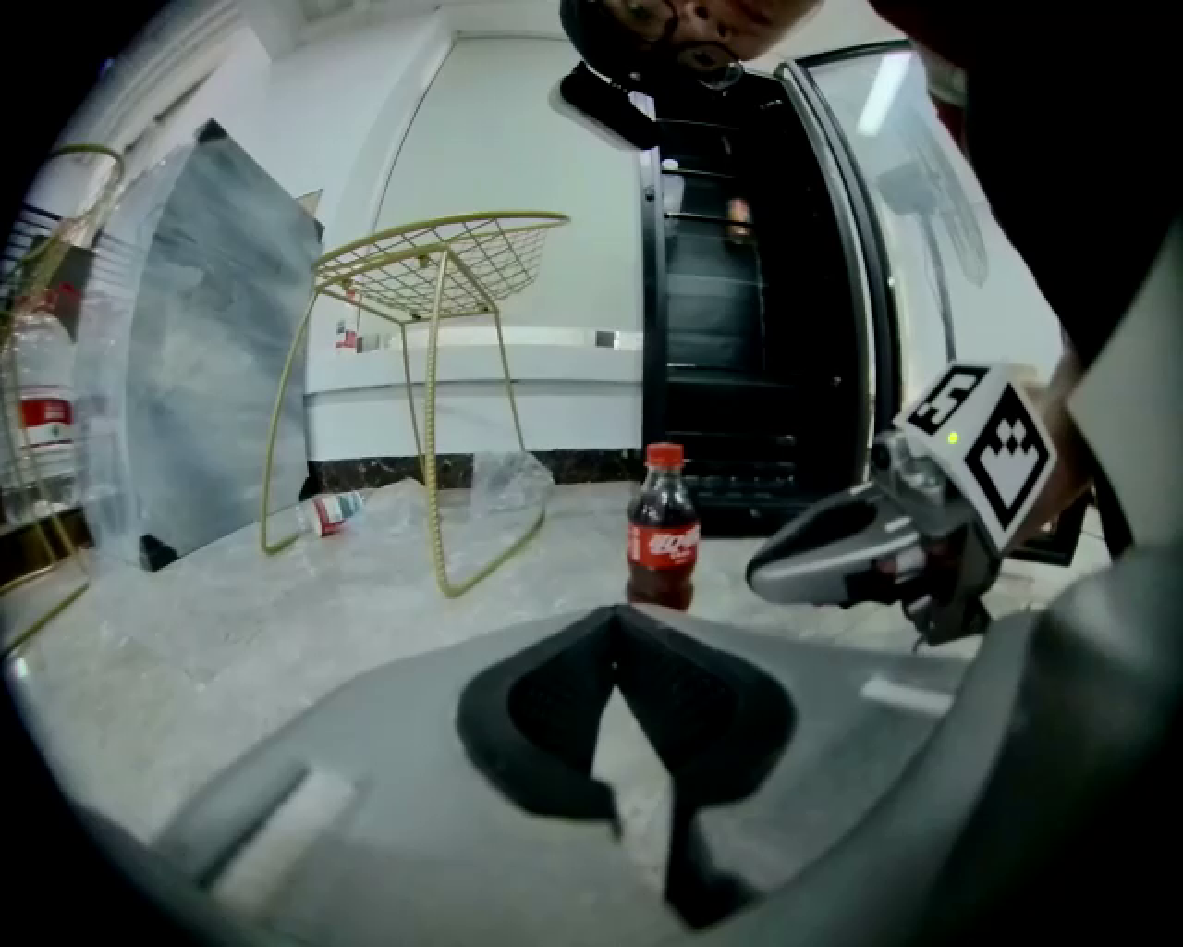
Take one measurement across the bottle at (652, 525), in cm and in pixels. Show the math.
Physical size ~ 5.3 cm
Opposite edges: (628, 525), (697, 526)
Size in the image = sqrt((697 - 628)**2 + (526 - 525)**2) = 69 px
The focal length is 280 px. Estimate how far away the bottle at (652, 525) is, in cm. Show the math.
Depth = focal length * physical size / size in the image = 280 * 5.3 / 69 = 21.5 cm
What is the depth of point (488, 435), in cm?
72.1
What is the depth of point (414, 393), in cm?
64.7
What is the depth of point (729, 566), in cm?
32.5
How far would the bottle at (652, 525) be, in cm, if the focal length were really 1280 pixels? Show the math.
Depth = focal length * physical size / size in the image = 1280 * 5.3 / 69 = 98.3 cm
